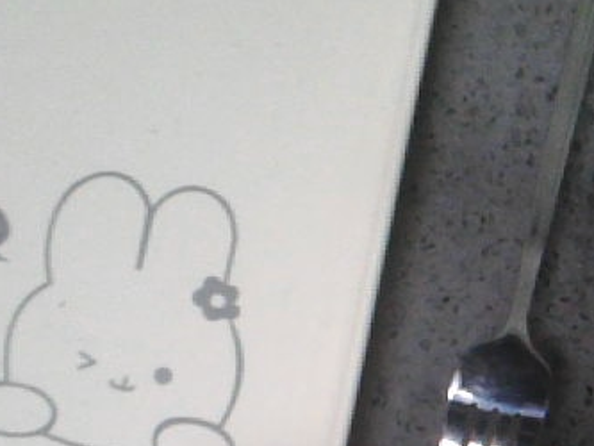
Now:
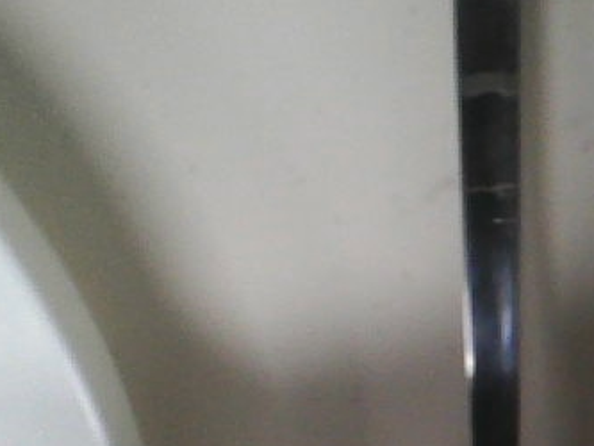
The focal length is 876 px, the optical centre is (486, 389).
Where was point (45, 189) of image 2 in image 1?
out of view
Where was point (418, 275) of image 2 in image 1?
out of view
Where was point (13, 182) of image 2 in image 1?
out of view
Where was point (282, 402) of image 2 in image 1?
out of view
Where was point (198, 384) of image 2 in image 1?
out of view
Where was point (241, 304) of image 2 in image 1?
out of view
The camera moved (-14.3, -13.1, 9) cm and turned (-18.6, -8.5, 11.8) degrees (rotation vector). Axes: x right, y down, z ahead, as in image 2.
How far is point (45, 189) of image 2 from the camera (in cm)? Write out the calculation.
In image 1: out of view, so can't triangulate
Estimated depth ≈ 11.5 cm
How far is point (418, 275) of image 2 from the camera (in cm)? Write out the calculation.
In image 1: out of view, so can't triangulate
Estimated depth ≈ 11.7 cm
